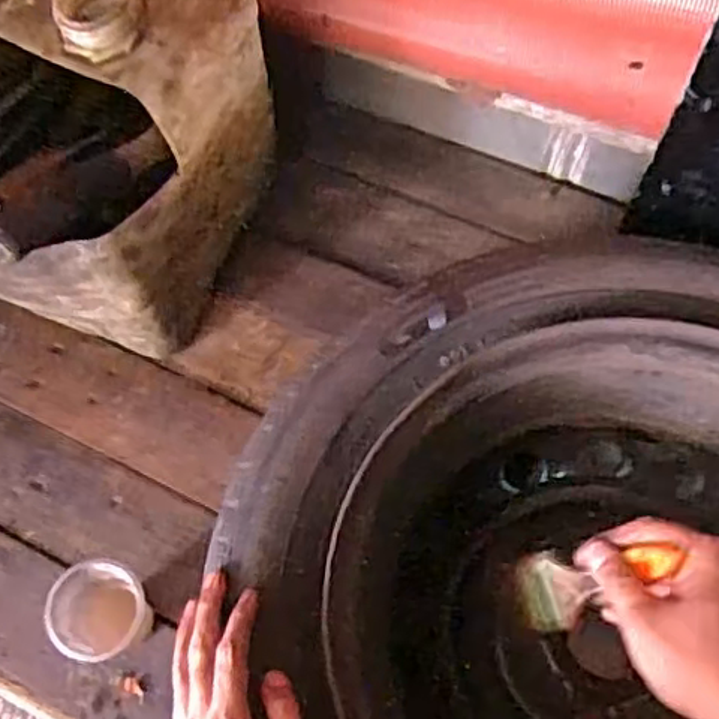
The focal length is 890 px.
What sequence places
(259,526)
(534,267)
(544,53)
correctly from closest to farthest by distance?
(259,526), (534,267), (544,53)

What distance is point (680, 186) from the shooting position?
0.62m

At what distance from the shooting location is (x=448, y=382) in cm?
60.8

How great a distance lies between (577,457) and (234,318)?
0.32 metres

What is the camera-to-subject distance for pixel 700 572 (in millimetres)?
449

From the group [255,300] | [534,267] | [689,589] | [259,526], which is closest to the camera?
[689,589]

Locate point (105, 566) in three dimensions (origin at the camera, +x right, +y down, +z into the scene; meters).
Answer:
(-0.186, 0.152, 0.627)

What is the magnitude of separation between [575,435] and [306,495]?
0.733ft

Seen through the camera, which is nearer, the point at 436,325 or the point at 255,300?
the point at 436,325

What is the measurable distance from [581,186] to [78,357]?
49.0cm

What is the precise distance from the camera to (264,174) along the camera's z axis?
0.81m

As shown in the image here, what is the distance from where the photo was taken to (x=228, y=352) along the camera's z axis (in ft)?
2.56

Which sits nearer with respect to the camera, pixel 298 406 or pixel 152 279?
pixel 298 406

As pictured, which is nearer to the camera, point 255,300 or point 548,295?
point 548,295

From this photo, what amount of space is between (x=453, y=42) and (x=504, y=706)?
0.50 meters

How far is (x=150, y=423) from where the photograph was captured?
0.77 meters

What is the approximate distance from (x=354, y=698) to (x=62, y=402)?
1.343 ft

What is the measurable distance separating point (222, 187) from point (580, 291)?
296 mm

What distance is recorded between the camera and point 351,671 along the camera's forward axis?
0.52 m

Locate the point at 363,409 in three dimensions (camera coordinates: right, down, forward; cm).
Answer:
(0.2, 3.4, 58.9)

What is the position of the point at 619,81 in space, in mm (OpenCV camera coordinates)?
(189, -202, 680)

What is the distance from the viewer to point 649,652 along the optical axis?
0.45 m

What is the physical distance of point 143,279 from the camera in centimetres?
66.8
